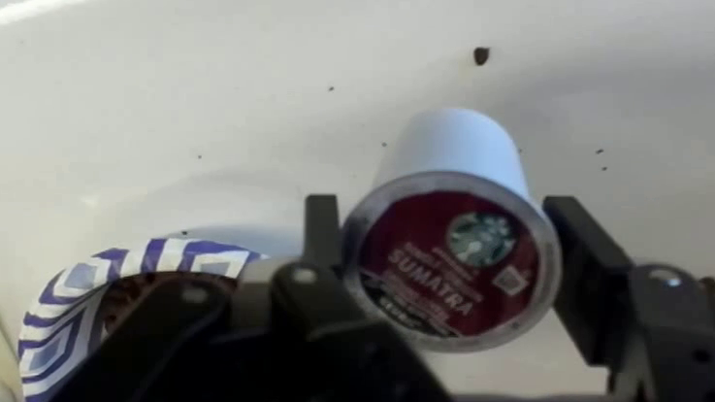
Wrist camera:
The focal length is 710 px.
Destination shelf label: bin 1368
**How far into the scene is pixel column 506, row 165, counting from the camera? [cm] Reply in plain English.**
The distance between the camera and pixel column 506, row 165 comes out to 15.8 cm.

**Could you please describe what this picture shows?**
A black gripper is around a white Starbucks Sumatra coffee pod with a dark red lid, above a white surface scattered with dark specks, with a blue-and-white patterned container at the lower left.

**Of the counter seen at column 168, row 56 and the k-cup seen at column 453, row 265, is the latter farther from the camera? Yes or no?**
No

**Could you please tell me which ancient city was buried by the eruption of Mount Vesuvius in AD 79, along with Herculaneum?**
Pompeii

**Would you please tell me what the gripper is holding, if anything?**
It appears to be holding a coffee pod.

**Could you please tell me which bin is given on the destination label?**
Bin 1368

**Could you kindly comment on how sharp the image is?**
The image is somewhat soft and blurry.

